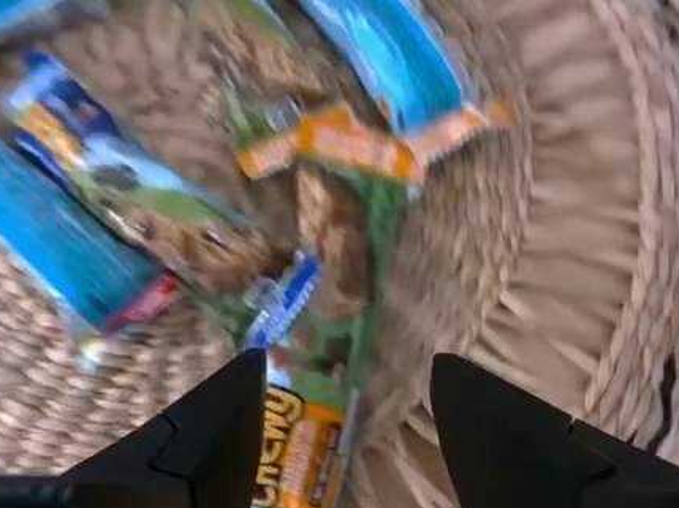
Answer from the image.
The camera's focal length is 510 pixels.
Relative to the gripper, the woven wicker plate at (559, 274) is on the right.
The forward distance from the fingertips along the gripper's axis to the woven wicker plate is 7.2 centimetres.
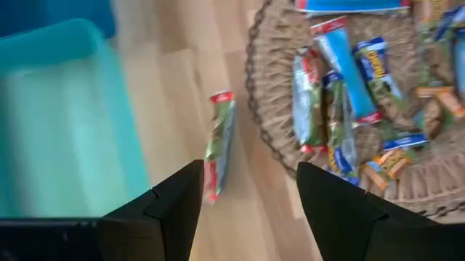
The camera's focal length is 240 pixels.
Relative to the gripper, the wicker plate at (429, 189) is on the right.
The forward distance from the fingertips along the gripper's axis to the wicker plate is 15.1 centimetres.
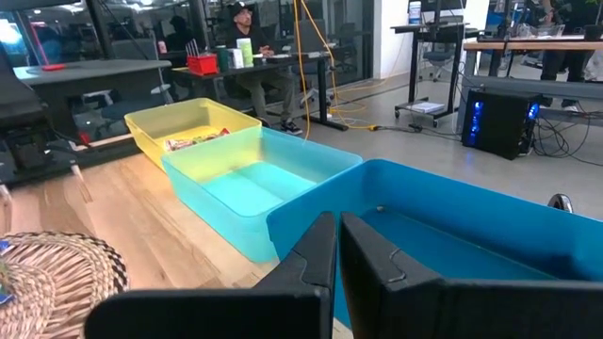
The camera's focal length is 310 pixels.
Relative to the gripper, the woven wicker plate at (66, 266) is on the left.
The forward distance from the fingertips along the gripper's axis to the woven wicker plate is 17.9 centimetres.
